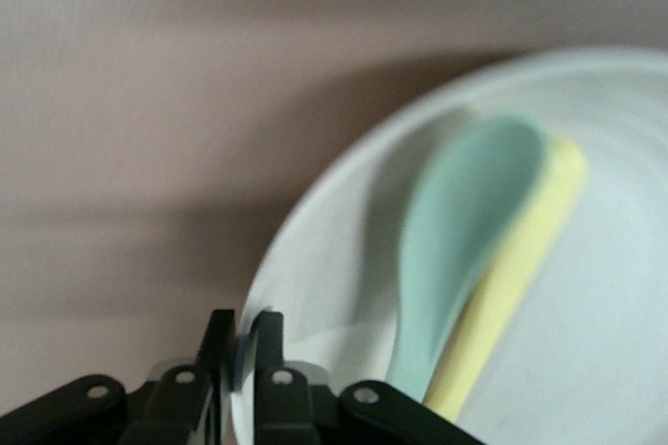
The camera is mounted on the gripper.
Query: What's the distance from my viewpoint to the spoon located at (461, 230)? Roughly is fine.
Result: 6 inches
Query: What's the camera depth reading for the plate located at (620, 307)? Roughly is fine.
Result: 7 inches
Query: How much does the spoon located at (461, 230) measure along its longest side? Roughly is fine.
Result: 3 inches
